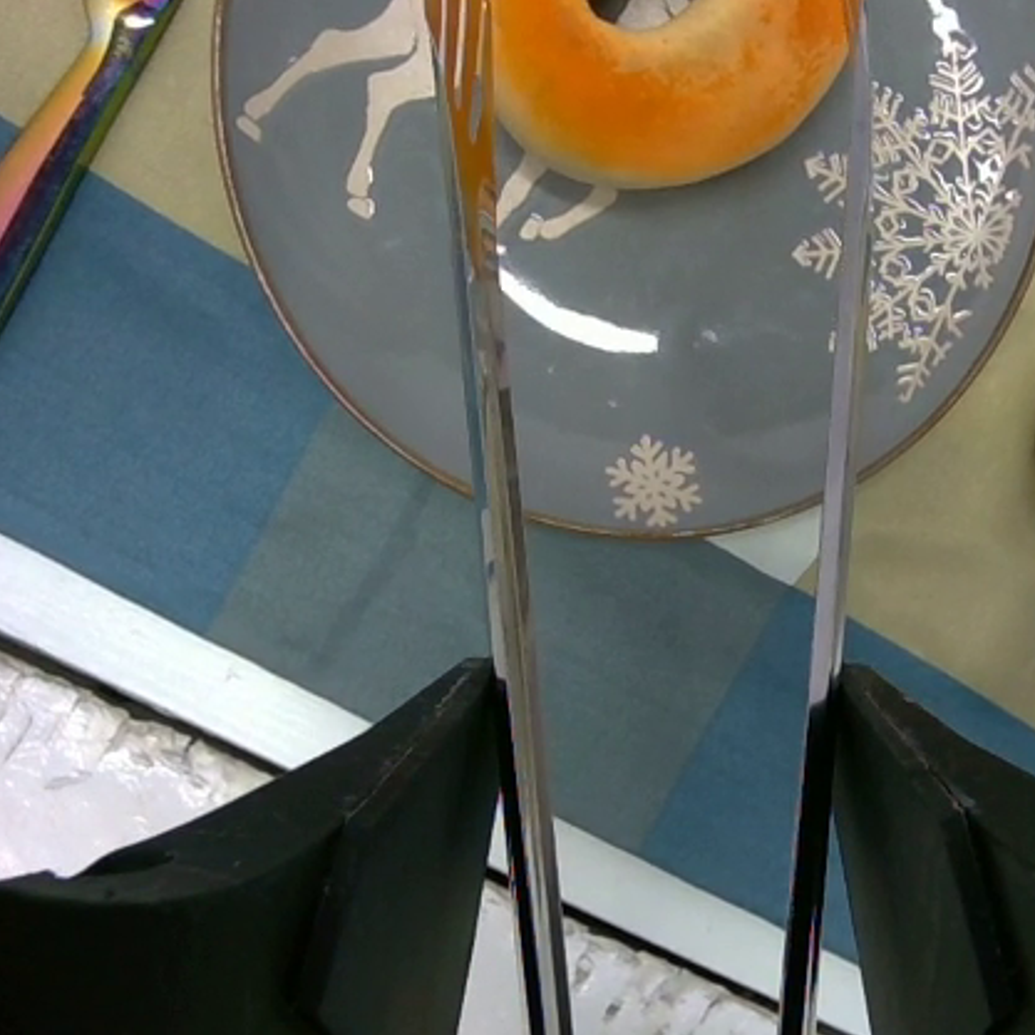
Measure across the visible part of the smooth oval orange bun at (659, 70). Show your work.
Actual size: about 8.1 cm
Endpoints: (495, 70), (837, 70)
Size in the image = 837 - 495 = 342 px
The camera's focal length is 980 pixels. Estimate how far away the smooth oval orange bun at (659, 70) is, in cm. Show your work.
Depth = focal length * actual size / size in the image = 980 * 8.1 / 342 = 23.2 cm
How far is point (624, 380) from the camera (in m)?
0.26
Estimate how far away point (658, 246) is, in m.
0.26
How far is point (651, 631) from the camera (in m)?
0.28
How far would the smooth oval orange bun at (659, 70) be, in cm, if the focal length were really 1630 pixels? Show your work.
Depth = focal length * actual size / size in the image = 1630 * 8.1 / 342 = 38.6 cm
